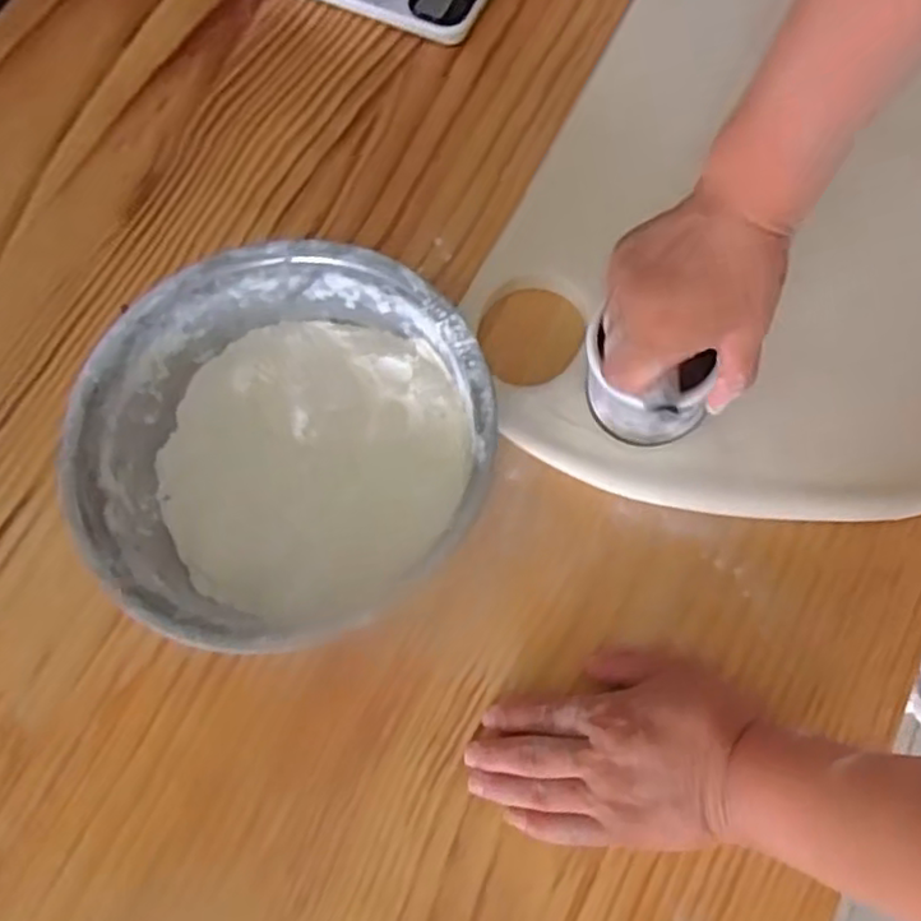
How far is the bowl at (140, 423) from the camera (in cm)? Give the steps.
Edges: (59, 440), (499, 440)
Real span ≈ 25.3 cm
Span in the image = 499 - 59 = 440 px
Focal length ≈ 820 px
Depth = focal length * real span / span in the image = 820 * 25.3 / 440 = 47.1 cm
